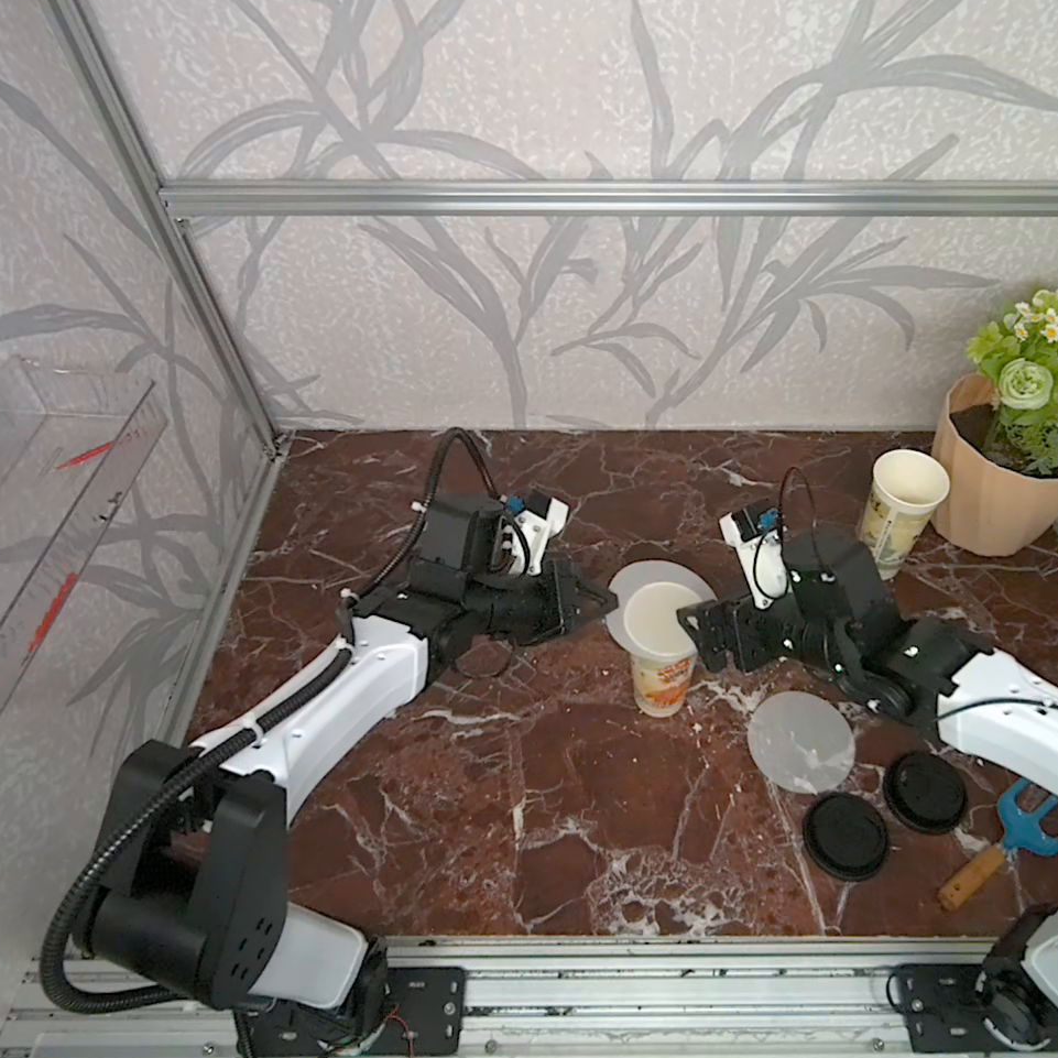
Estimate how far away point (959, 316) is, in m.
1.125
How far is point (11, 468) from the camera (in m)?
0.760
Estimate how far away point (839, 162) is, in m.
0.954
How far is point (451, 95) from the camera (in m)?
0.892
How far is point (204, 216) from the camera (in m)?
0.987
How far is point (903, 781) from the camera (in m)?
0.879
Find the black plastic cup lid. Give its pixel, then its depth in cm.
(847, 840), 83.5 cm
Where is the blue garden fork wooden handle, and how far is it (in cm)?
(1023, 832), 84.9 cm
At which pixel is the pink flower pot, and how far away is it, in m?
(983, 503), 0.993 m
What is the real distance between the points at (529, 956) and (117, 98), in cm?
98.4
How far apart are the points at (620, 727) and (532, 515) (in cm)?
30.0
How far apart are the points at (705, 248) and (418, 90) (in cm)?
38.6
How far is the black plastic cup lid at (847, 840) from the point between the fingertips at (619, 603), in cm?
34.0
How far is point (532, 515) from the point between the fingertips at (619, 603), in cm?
12.9
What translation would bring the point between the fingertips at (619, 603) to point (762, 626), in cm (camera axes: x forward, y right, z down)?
-10.9, 12.7, 0.7
